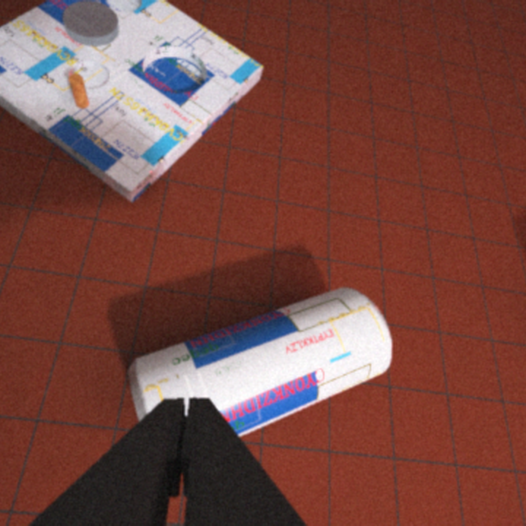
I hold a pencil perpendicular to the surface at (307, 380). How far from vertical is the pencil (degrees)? 31 degrees
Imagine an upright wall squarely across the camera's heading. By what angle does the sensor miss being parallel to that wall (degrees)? 64 degrees
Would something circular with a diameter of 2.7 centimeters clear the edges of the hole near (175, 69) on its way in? Yep
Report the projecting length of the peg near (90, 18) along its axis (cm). 0.7 centimeters
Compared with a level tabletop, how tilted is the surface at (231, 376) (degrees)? 3 degrees
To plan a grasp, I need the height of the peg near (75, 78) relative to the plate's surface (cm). 2.1 centimeters
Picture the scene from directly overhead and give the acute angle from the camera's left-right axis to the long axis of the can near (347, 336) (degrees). 23 degrees
